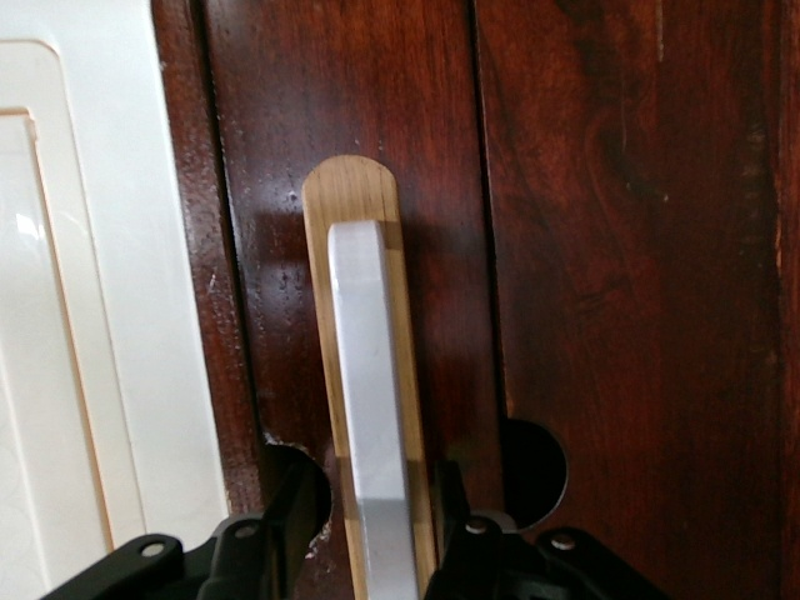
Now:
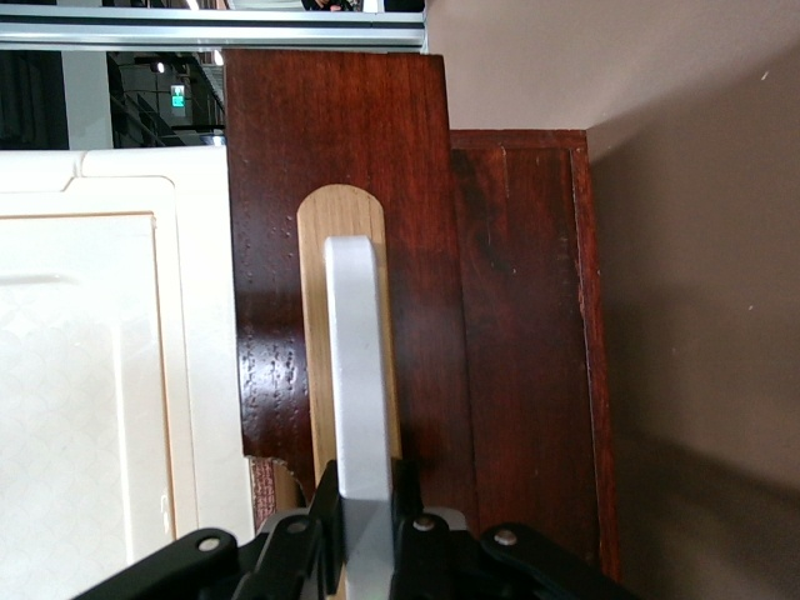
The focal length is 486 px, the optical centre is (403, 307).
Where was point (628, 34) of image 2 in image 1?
out of view
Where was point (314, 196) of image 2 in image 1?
moved
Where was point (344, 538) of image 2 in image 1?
on the gripper
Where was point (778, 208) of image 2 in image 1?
out of view
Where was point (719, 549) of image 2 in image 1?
out of view
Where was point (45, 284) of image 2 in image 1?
out of view
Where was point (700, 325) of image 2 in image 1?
out of view
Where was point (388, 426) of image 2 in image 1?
moved
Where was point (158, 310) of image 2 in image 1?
[58, 283]
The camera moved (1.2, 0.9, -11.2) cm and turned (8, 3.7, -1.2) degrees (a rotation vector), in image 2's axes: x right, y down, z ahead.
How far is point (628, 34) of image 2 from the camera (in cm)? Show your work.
In image 1: out of view, so can't triangulate
Depth by eye ≈ 23.7 cm
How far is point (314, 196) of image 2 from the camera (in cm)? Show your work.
In image 1: it moved, so can't triangulate
Depth by eye ≈ 15.9 cm
